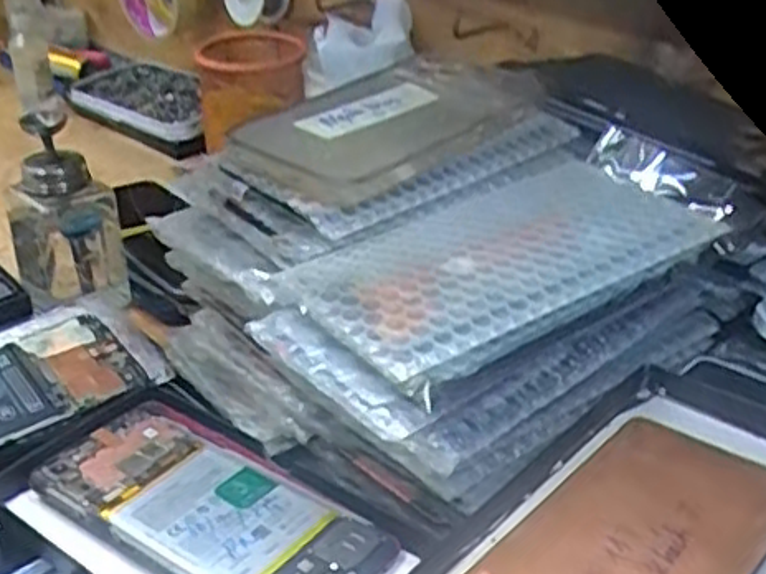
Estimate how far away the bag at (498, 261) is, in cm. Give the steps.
Opposite edges: (278, 294), (722, 226)
Actual size ≈ 18.5 cm
Size in the image = √((722 − 278)² + (294 − 226)²) = 449 px
Focal length ≈ 920 px
Distance from the camera = focal length × actual size ÷ size in the image = 920 × 18.5 ÷ 449 = 37.9 cm
